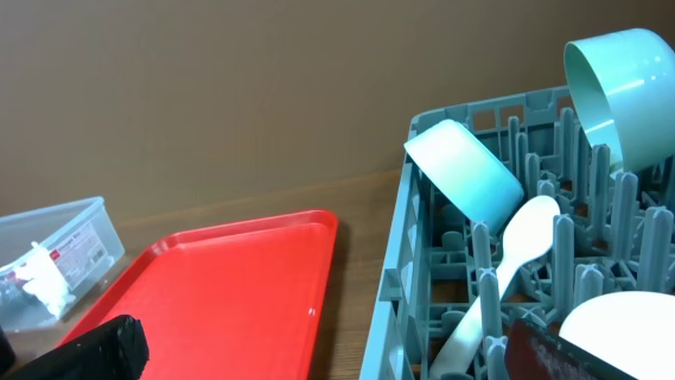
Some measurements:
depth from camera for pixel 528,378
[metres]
0.086 m
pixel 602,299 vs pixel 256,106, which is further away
pixel 256,106
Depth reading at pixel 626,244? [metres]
0.305 m
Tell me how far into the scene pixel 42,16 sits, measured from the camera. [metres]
0.577 m
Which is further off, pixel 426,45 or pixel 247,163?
pixel 247,163
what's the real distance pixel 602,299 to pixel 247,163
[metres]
0.564 m
